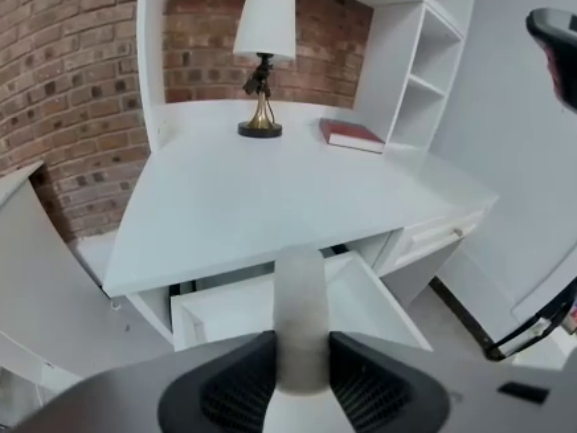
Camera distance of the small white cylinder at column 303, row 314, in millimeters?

The depth is 110 millimeters.

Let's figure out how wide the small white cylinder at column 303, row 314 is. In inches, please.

That'd be about 1.3 inches.

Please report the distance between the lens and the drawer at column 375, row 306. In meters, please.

Maybe 0.353 meters.

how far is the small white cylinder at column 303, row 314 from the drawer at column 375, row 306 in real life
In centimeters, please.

The distance is about 29.2 centimeters.

